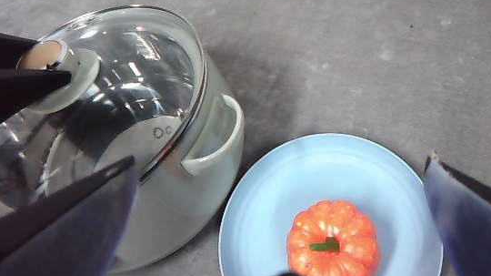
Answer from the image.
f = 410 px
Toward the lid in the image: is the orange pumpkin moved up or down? Up.
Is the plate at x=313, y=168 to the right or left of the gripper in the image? Right.
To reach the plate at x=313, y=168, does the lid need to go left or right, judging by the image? Right.
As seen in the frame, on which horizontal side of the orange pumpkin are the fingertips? Left.
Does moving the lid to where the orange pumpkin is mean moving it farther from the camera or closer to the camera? Closer.
